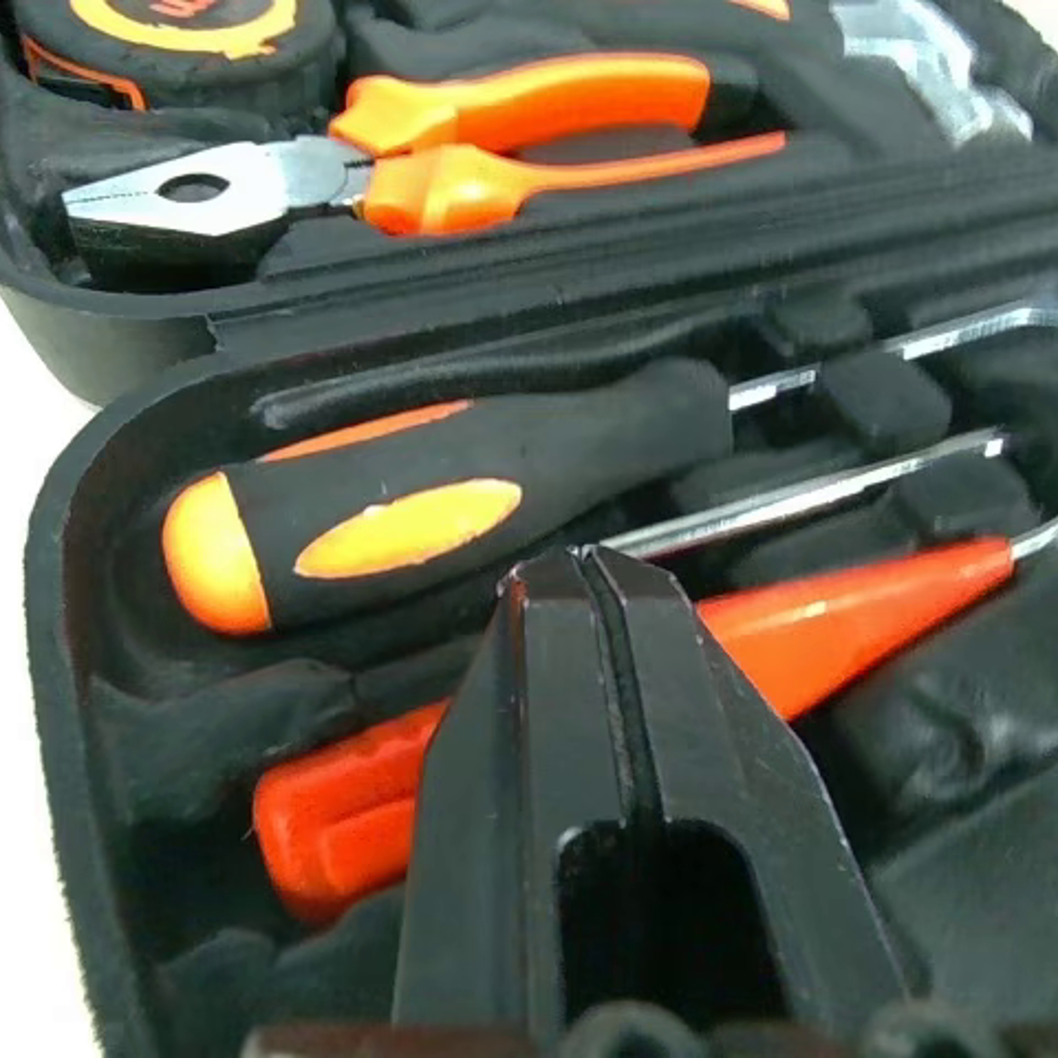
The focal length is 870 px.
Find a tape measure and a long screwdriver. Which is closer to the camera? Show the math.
Tape measure: at (263, 56), depth ≈ 15.9 cm
Long screwdriver: at (371, 512), depth ≈ 11.7 cm
Compare the depths: 11.7 < 15.9
Closer: long screwdriver
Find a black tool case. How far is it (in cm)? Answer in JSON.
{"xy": [955, 865], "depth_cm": 11.2}
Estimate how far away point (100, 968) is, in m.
0.07
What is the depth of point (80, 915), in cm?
7.7
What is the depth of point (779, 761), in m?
0.06
